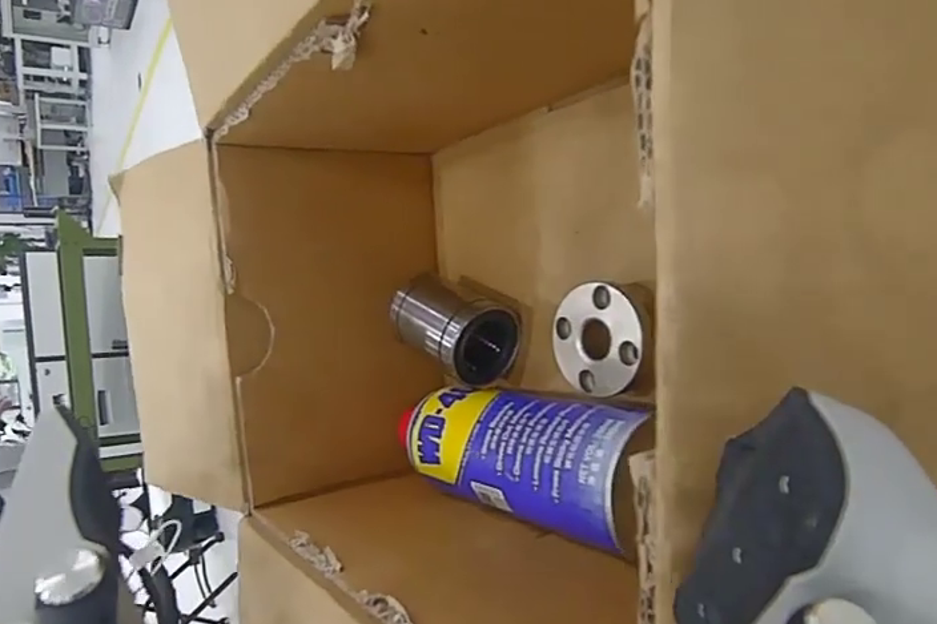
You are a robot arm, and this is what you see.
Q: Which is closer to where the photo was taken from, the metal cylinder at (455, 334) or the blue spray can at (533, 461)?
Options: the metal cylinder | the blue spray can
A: the blue spray can
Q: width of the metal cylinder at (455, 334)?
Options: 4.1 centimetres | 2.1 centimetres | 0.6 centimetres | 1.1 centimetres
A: 4.1 centimetres
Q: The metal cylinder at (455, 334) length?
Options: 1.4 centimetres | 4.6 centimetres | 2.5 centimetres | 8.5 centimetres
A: 8.5 centimetres
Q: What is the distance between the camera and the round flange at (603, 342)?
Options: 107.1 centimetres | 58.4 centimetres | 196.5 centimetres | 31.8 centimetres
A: 31.8 centimetres
